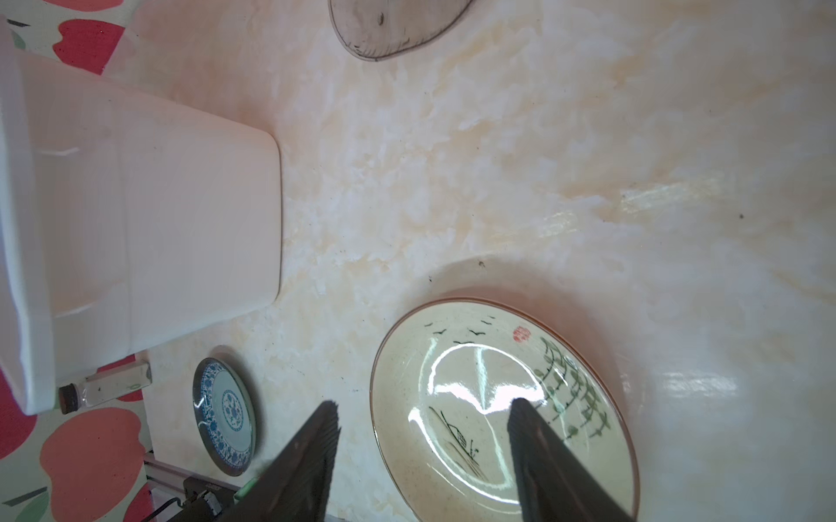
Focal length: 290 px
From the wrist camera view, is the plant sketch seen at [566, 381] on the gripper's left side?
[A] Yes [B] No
[B]
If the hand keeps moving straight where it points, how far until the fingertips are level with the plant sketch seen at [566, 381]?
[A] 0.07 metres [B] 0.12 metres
[A]
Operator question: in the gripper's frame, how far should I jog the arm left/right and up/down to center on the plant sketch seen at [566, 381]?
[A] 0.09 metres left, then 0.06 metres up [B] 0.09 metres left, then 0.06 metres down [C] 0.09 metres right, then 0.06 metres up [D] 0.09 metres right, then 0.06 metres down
[D]
